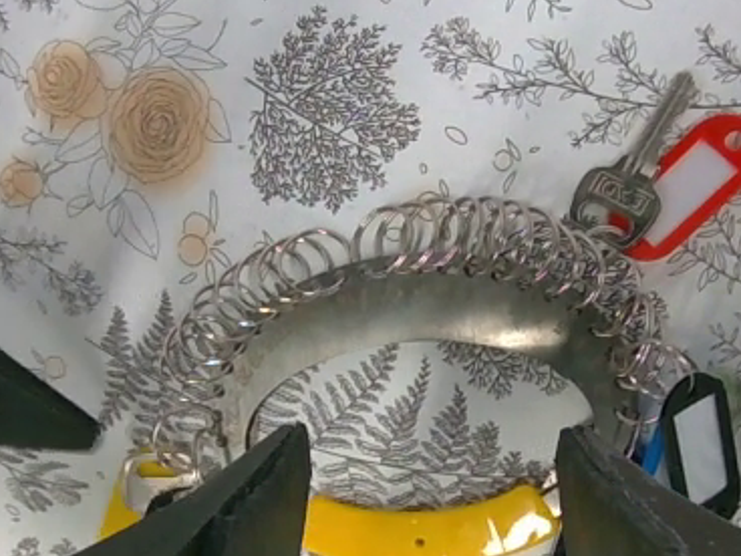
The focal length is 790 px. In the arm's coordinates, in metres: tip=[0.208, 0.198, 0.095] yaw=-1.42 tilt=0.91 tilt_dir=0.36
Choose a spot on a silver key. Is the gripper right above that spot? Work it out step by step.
Silver key: pixel (621, 188)
Where the gripper would land: (513, 408)
Gap right in the image ≈ 0.032 m
Gap up in the image ≈ 0.064 m
Image right, in the arm's axes = (cos(yaw), sin(yaw)) = (cos(-1.42), sin(-1.42)) = (0.150, -0.989)
Image up, in the arm's axes = (-sin(yaw), cos(yaw)) = (0.989, 0.150)
Move = gap right · image right + gap up · image up = 0.032 · (0.150, -0.989) + 0.064 · (0.989, 0.150) = (0.068, -0.022) m
Target = tip + move = (0.208, 0.198) + (0.068, -0.022) = (0.276, 0.176) m
Distance to move = √(0.068² + (-0.022)²) = 0.071 m
Lined up (within 0.02 m)? 0.071 ≥ 0.02, so no
